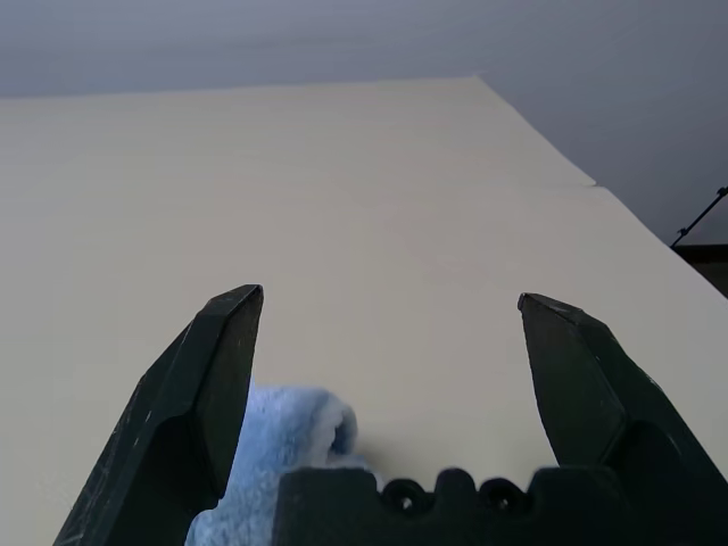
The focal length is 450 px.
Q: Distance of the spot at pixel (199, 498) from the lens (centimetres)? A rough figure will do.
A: 8 centimetres
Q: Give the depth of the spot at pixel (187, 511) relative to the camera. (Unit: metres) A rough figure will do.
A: 0.08 metres
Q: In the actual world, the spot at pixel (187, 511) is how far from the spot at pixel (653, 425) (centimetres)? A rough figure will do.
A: 8 centimetres
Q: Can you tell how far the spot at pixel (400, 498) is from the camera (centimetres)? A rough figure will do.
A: 6 centimetres
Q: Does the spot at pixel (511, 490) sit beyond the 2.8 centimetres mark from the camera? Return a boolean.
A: True
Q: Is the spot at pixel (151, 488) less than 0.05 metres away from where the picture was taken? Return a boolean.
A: False
